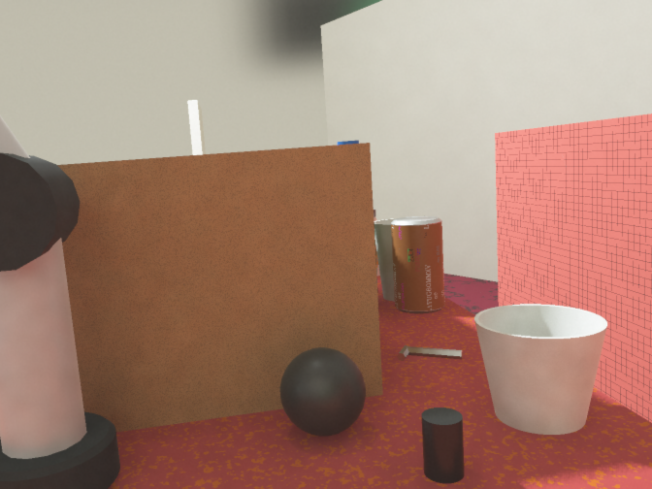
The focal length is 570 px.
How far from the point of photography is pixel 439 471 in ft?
1.213

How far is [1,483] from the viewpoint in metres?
0.333

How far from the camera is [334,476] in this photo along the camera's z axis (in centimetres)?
38.2

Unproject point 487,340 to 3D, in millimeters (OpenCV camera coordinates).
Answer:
(119, 71, 434)

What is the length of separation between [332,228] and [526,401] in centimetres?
19.6

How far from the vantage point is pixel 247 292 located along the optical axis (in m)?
0.470

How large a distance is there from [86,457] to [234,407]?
0.145 m

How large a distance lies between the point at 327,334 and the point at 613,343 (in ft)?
2.003

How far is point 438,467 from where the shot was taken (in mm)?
369

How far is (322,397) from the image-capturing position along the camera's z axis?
1.341 feet

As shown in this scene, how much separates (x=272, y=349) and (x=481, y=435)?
17.5cm

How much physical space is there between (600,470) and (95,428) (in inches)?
13.24

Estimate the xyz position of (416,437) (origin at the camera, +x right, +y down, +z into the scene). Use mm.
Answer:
(67, 143, 431)

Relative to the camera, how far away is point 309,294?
0.482 meters

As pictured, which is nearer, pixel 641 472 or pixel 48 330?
pixel 48 330

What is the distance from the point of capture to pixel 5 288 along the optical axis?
0.335 metres

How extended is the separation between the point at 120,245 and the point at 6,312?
0.384 ft

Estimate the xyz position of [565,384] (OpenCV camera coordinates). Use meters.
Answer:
(0.167, 0.098, 0.414)

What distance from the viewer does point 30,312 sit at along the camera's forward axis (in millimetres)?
341
